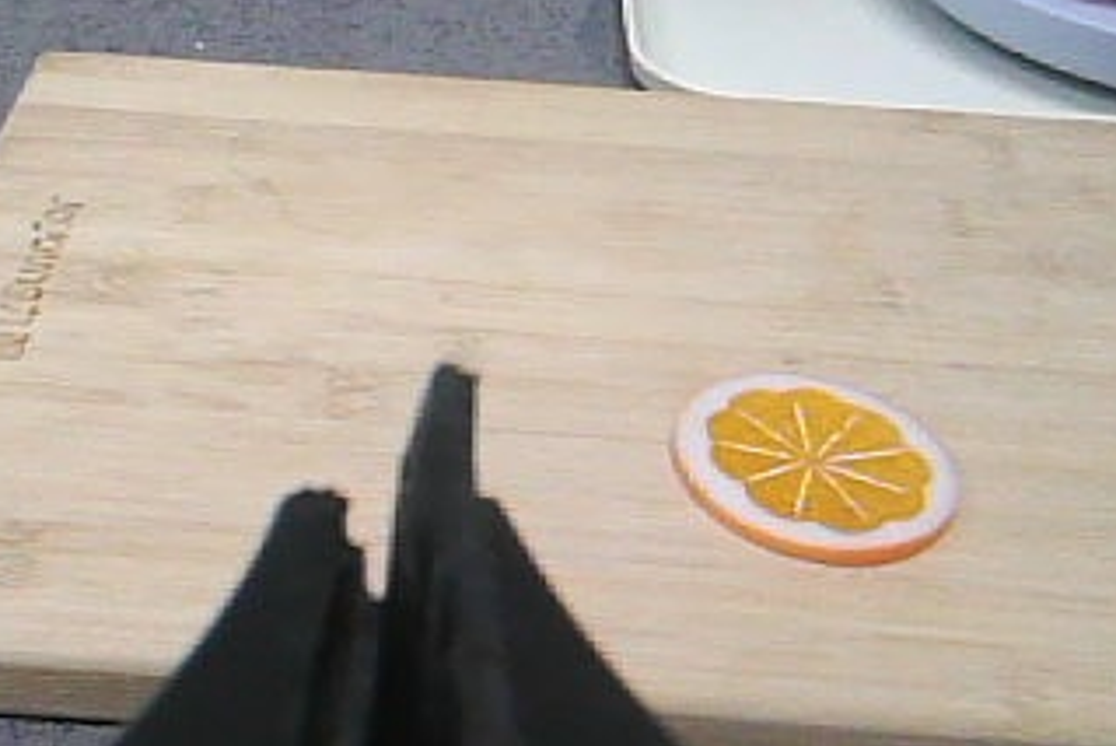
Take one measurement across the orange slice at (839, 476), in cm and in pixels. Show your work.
Physical size ≈ 5.8 cm
Edge pixels: (675, 429), (957, 510)
Size in pixels = √((957 − 675)² + (510 − 429)²) = 293 px
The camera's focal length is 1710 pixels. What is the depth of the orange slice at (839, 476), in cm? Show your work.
Distance from the camera = focal length × physical size ÷ size in pixels = 1710 × 5.8 ÷ 293 = 33.8 cm
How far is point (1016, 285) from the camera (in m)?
0.428
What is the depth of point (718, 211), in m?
0.450
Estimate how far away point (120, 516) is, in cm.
34.0
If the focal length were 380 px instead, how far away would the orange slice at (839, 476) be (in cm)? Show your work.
Distance from the camera = focal length × physical size ÷ size in pixels = 380 × 5.8 ÷ 293 = 7.5 cm
